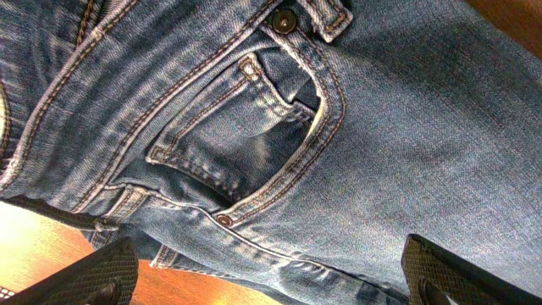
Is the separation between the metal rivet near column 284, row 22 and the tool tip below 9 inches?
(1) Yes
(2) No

1

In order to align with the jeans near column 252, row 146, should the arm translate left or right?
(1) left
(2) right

1

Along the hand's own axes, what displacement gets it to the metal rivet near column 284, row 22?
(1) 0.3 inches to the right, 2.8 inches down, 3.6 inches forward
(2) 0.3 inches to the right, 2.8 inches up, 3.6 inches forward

2

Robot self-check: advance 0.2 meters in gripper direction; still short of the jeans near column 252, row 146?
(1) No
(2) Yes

1

